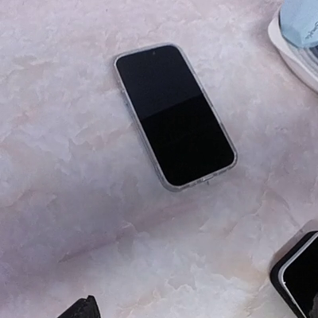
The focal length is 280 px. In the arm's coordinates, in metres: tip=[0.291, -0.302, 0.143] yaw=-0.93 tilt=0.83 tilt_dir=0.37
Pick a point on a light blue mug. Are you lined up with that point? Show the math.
Light blue mug: pixel (315, 12)
Where the gripper would land, going straight down: (159, 290)
Error right in the picture ≈ 0.153 m
Error up in the picture ≈ 0.276 m
Picture right, in the arm's axes = (cos(yaw), sin(yaw)) = (cos(-0.93), sin(-0.93)) = (0.598, -0.802)
Picture up, in the arm's axes = (-sin(yaw), cos(yaw)) = (0.802, 0.598)
Move = error right * picture right + error up * picture up = 0.153 * (0.598, -0.802) + 0.276 * (0.802, 0.598) = (0.313, 0.042) m
Goal = tip + move = (0.291, -0.302) + (0.313, 0.042) = (0.604, -0.260) m
Distance to move = sqrt(0.313^2 + 0.042^2) = 0.316 m
Lined up (within 0.02 m)? 0.316 >= 0.02, so no
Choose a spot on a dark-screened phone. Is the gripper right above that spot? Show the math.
Dark-screened phone: pixel (175, 115)
Where the gripper would land, going straight down: (159, 290)
Error right in the picture ≈ 0.011 m
Error up in the picture ≈ 0.154 m
Picture right, in the arm's axes = (cos(yaw), sin(yaw)) = (cos(-0.93), sin(-0.93)) = (0.598, -0.802)
Picture up, in the arm's axes = (-sin(yaw), cos(yaw)) = (0.802, 0.598)
Move = error right * picture right + error up * picture up = 0.011 * (0.598, -0.802) + 0.154 * (0.802, 0.598) = (0.130, 0.083) m
Goal = tip + move = (0.291, -0.302) + (0.130, 0.083) = (0.421, -0.219) m
Distance to move = sqrt(0.130^2 + 0.083^2) = 0.154 m
Lined up (within 0.02 m)? 0.154 >= 0.02, so no
